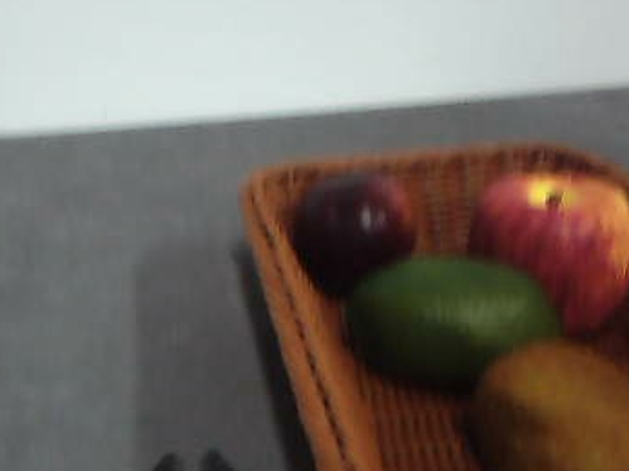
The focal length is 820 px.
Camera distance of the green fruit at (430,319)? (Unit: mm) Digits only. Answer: 324
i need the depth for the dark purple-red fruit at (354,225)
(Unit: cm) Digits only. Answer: 39.0
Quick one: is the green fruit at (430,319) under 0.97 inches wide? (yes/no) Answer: No
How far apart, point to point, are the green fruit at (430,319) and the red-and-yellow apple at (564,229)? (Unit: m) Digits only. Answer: 0.074
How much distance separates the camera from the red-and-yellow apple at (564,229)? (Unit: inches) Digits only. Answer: 13.5
